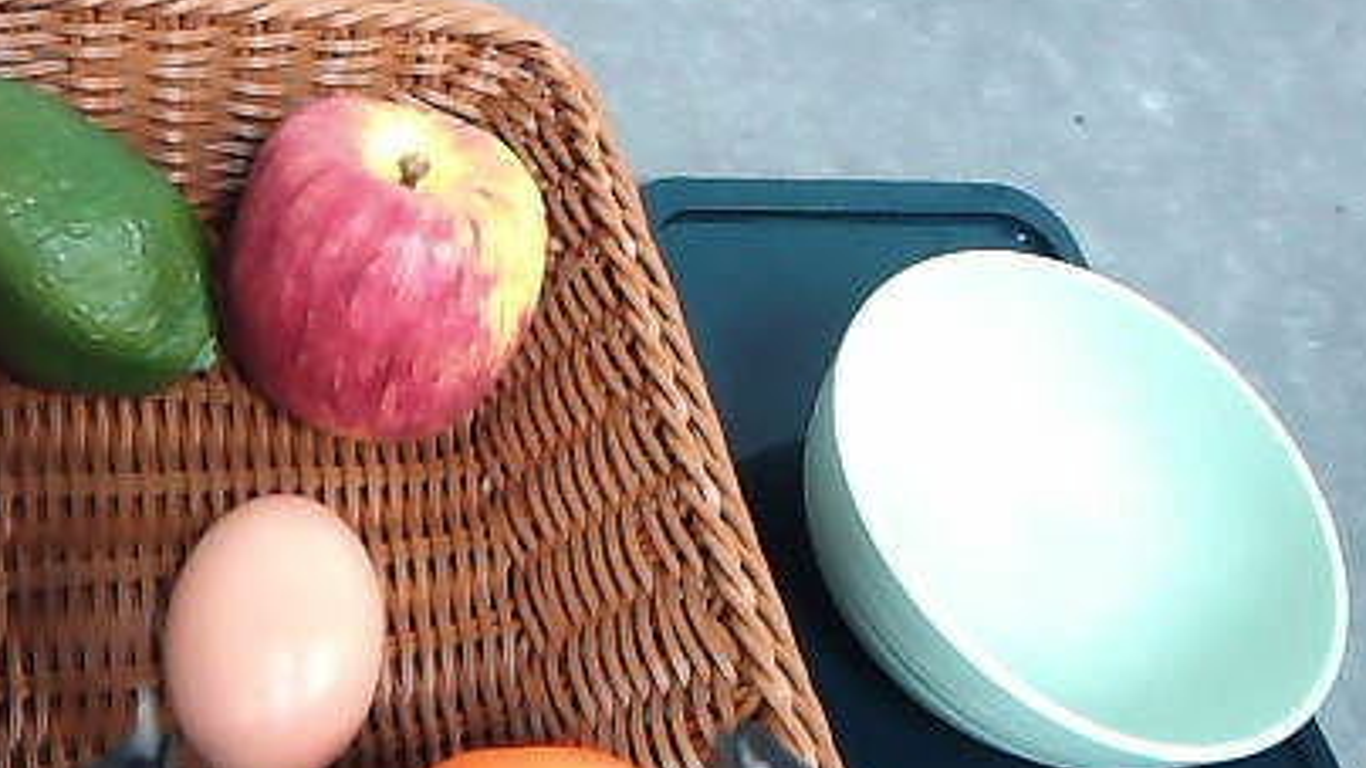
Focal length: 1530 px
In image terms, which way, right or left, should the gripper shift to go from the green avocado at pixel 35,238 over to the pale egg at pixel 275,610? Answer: Right
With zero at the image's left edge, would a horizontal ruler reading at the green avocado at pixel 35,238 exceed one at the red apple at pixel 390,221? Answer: No
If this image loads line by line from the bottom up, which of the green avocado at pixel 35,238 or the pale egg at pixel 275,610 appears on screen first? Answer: The pale egg
